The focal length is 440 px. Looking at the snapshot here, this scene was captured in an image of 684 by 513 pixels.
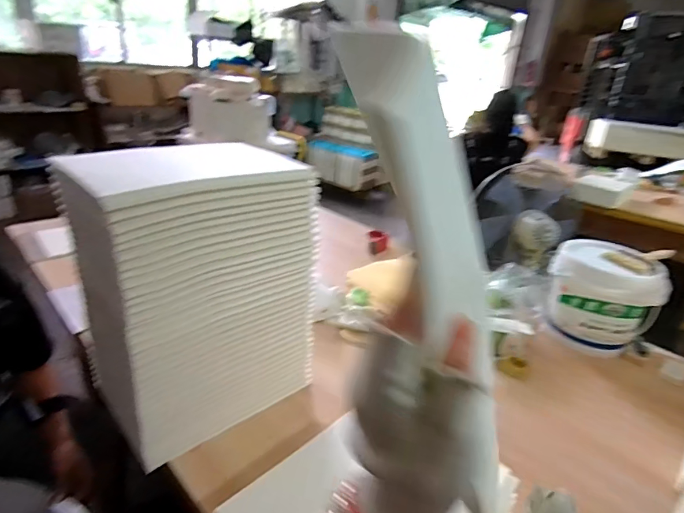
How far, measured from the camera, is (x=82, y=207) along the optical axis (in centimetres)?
78.3

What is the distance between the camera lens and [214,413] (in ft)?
2.630

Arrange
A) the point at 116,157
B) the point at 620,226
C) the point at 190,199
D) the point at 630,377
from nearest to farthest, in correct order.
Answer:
the point at 190,199, the point at 116,157, the point at 630,377, the point at 620,226

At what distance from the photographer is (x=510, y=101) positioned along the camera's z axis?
7.565ft

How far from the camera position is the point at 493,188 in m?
1.524

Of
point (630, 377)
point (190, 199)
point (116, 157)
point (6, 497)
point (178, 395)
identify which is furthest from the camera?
point (6, 497)

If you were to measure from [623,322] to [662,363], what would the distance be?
142mm

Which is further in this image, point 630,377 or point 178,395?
point 630,377

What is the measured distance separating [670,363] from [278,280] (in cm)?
103.0

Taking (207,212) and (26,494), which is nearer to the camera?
(207,212)

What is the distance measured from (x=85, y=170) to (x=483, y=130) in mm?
2154

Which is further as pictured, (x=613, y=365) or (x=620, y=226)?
(x=620, y=226)

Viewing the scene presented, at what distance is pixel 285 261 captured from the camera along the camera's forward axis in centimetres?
80.9

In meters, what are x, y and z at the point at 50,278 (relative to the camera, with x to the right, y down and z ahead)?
(-0.926, 0.071, 1.383)

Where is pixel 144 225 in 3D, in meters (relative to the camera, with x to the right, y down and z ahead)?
(-0.282, -0.044, 0.620)

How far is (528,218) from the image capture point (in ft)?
4.863

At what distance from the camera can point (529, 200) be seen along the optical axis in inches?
62.67

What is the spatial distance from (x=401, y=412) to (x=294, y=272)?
64.3 cm

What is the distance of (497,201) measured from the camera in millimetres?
1544

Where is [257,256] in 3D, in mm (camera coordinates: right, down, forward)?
(-151, -1, 776)

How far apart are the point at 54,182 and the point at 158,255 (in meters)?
0.270

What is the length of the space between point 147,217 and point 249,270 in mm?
206

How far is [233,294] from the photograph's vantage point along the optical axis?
767 millimetres
